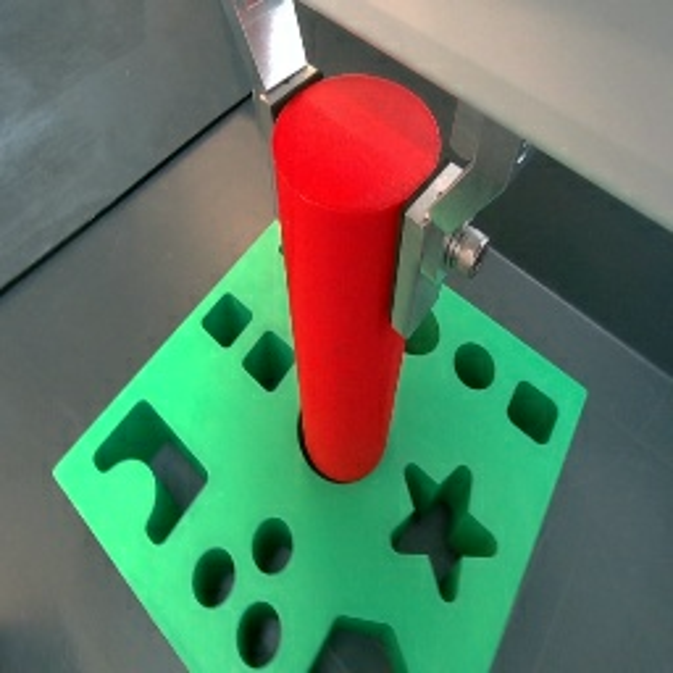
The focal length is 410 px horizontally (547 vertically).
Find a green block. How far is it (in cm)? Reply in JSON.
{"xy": [169, 495], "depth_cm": 24.7}
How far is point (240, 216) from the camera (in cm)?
38.0
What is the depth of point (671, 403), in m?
0.304
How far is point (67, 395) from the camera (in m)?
0.302
